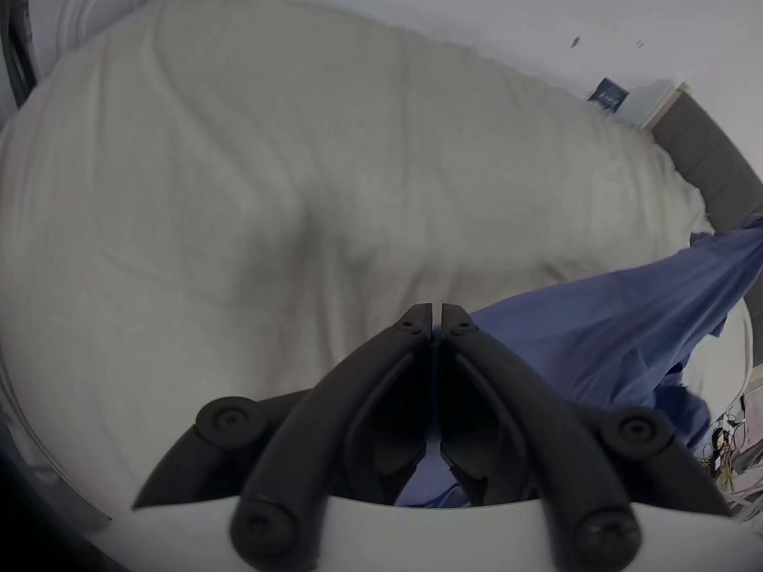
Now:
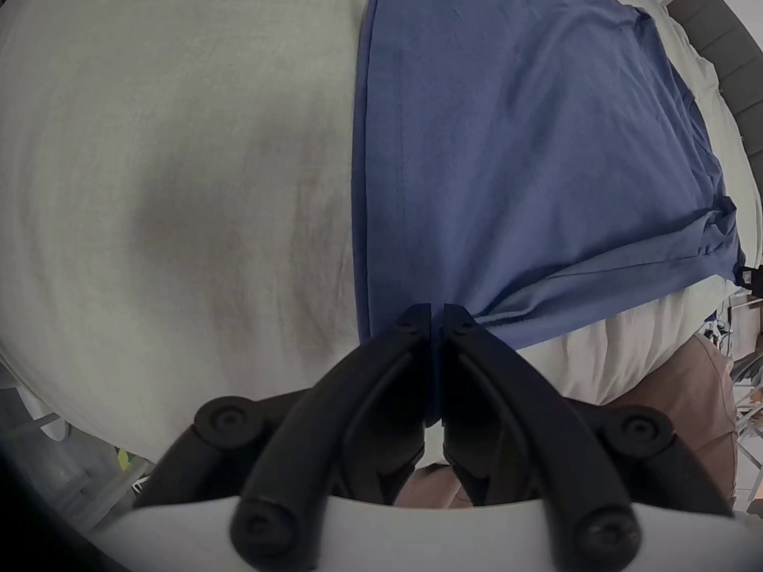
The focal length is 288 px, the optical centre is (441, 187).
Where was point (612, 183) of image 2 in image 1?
hidden
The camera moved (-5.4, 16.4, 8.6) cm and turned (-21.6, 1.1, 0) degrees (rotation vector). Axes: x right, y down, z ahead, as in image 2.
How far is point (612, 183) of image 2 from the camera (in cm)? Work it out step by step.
In image 1: hidden, so can't triangulate
Depth ≈ 22.0 cm
